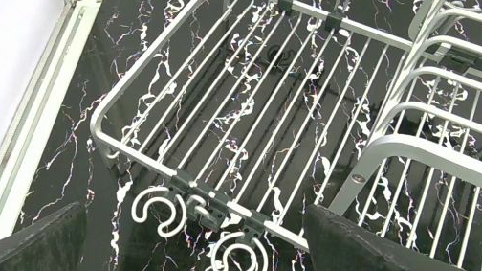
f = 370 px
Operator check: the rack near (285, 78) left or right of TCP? Right, as far as I can tell.
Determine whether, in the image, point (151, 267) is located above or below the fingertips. Point (151, 267) appears below the fingertips in the image.
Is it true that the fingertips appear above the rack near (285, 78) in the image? No.
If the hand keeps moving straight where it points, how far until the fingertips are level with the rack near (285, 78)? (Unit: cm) Roughly 34.4 cm.
